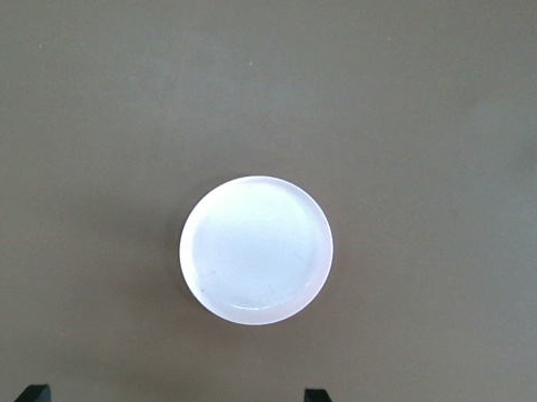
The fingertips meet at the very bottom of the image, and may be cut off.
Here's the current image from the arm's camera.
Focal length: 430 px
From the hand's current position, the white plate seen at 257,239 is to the right.
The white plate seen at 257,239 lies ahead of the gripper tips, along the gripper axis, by 0.372 meters.
